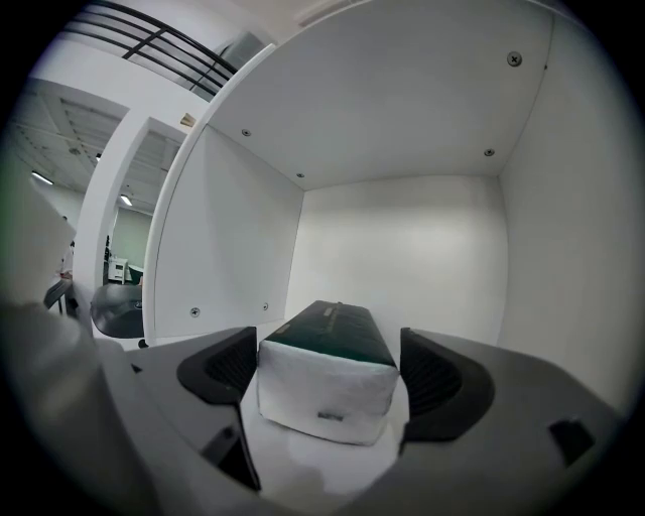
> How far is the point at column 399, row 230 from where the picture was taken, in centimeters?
Somewhere near 22.5 centimeters.
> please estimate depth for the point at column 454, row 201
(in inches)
About 7.2 inches.
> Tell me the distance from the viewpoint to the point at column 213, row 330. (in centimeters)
It's 19.0 centimeters away.
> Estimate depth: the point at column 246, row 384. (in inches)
About 2.9 inches from the camera.
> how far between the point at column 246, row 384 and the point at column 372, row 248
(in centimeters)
Looks like 23.3 centimeters.
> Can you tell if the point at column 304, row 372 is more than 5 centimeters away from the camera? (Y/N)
Y
